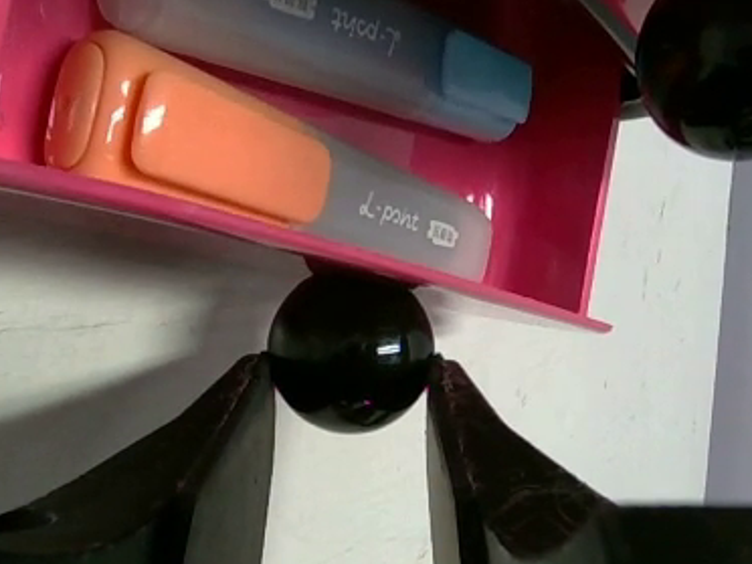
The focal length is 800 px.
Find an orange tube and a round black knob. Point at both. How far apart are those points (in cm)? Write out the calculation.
Orange tube: at (235, 158), depth ≈ 12.4 cm
Round black knob: at (350, 346), depth ≈ 13.4 cm
Offset in the image plane ≈ 3.5 cm
Depth offset = 13.4 − 12.4 = 1.0 cm
Distance = √(offset in the image plane² + depth offset²) = √(3.5² + 1.0²) = 3.6 cm
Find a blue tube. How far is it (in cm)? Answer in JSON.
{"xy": [296, 7], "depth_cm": 13.1}
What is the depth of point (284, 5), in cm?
12.9
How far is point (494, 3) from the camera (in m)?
0.197
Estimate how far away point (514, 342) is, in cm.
28.2
